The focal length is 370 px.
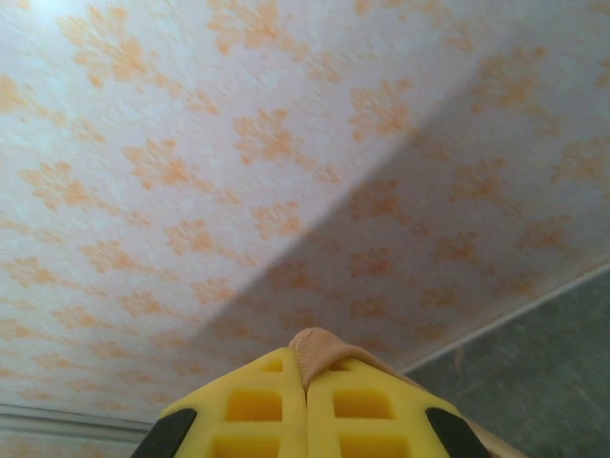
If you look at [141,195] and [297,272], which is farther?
[297,272]

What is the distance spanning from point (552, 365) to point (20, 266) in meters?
0.605

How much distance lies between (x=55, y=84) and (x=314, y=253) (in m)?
0.267

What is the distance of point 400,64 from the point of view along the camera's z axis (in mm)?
262

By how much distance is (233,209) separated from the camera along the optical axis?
13.89 inches

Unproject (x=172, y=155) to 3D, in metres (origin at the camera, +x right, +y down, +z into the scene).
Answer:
(-0.112, -0.058, 0.305)

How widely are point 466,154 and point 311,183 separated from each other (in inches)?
5.41

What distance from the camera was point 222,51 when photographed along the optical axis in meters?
0.248

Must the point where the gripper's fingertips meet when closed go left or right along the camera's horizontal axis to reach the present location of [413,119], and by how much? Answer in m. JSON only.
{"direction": "right", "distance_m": 0.082}

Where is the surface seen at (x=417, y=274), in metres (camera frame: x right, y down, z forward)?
(0.129, 0.057, 0.442)

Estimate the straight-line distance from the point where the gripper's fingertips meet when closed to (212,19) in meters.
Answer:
0.226

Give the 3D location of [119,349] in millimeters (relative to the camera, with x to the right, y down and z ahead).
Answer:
(-274, 179, 536)

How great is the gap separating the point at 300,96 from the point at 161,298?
30.6 centimetres

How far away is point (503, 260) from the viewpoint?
0.430m

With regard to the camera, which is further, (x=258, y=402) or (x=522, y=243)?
(x=522, y=243)

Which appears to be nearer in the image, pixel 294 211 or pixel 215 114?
pixel 215 114

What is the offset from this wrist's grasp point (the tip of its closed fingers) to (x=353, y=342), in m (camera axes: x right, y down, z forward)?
(0.065, 0.137, 0.459)

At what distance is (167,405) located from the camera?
2.303 feet

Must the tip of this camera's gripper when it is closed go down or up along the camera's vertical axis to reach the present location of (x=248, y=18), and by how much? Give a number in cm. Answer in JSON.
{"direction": "up", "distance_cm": 16.7}

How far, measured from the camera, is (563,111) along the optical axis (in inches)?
11.64

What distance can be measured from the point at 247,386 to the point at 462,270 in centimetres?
41.9

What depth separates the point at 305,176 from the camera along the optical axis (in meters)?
0.329

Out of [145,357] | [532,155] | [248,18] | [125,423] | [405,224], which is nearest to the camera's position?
[248,18]

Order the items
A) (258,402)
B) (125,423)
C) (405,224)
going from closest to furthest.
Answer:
(258,402)
(405,224)
(125,423)

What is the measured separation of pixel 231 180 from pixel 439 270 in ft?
0.872

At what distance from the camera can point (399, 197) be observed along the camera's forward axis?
0.354 m

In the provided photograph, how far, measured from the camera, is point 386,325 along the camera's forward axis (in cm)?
52.3
